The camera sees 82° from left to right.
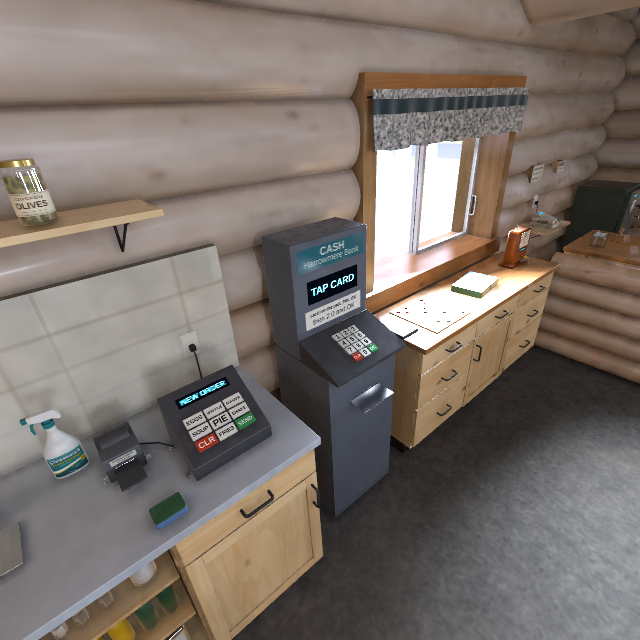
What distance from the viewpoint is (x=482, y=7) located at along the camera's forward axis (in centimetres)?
204.5

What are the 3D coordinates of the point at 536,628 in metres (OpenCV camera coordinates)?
(0.916, 1.306, 1.557)

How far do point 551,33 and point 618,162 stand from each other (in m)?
2.099

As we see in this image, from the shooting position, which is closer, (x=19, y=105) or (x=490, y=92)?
(x=19, y=105)

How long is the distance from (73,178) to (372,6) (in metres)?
1.460

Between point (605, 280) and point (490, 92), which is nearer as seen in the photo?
point (490, 92)

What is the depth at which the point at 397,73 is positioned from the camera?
70.71 inches

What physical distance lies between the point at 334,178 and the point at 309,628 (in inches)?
81.59

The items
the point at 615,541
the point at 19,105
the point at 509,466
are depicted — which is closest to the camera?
the point at 19,105

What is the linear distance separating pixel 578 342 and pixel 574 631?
218.5 centimetres

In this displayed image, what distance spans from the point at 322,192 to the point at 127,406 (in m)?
1.295

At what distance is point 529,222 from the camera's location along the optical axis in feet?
10.744

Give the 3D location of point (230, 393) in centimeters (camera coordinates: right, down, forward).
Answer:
(-33.6, 27.6, 138.2)

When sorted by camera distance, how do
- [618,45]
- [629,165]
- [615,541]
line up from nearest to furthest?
1. [615,541]
2. [618,45]
3. [629,165]

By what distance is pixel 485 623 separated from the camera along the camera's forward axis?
5.187 feet

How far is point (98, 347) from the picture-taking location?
1340 mm

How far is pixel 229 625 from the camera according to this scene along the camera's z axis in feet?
4.802

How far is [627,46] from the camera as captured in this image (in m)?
3.549

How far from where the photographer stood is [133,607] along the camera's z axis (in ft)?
3.770

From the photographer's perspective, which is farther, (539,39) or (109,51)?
(539,39)

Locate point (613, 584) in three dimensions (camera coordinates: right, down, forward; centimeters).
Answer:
(134.3, 121.0, 168.4)

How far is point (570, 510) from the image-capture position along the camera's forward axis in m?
1.997

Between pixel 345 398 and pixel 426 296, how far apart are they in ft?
3.446
